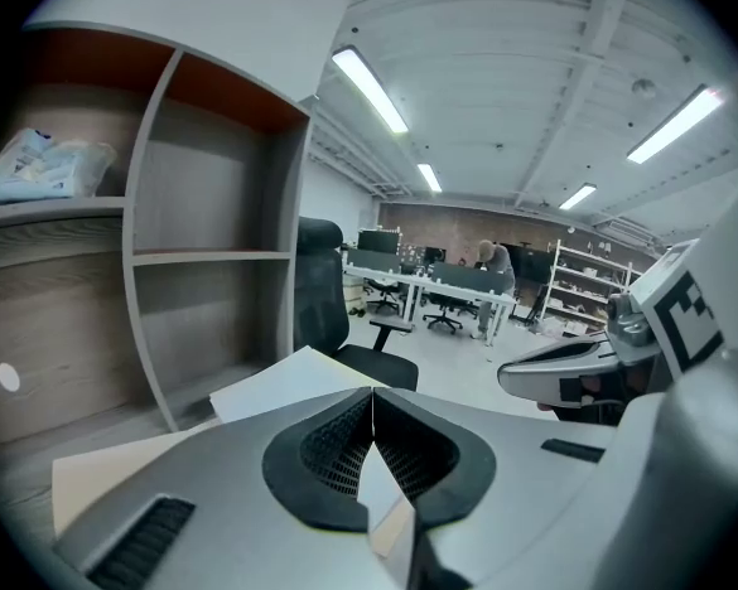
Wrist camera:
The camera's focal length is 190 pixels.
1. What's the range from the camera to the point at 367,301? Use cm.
360.0 cm.
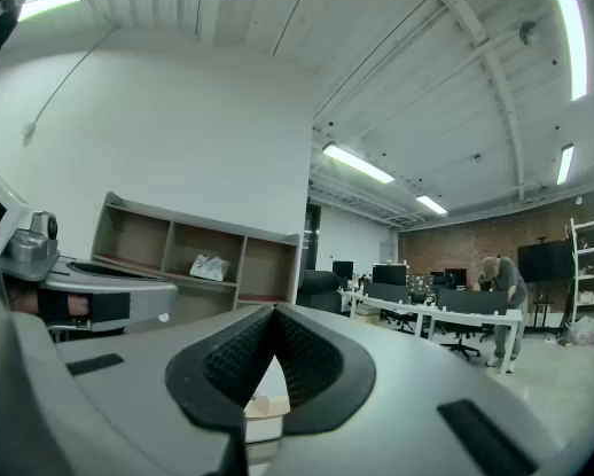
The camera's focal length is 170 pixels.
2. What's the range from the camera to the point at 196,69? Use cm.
72.9 cm.
